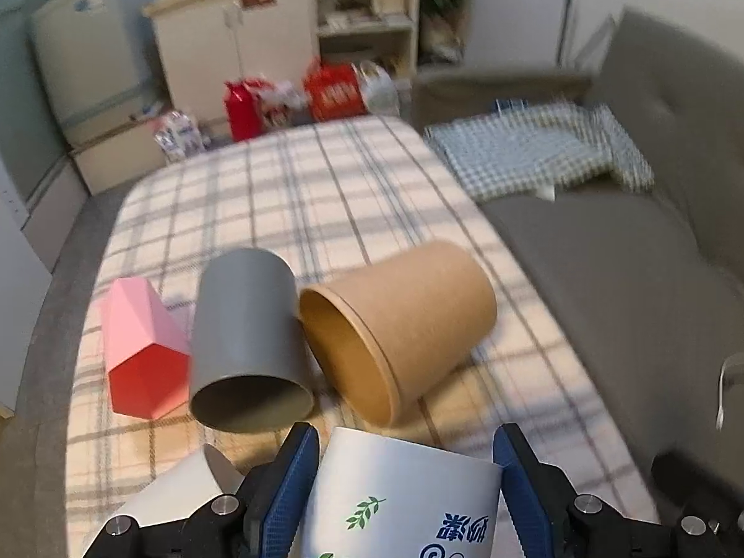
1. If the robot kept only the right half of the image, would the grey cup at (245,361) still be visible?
No
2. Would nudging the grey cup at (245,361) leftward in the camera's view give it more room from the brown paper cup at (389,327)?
Yes
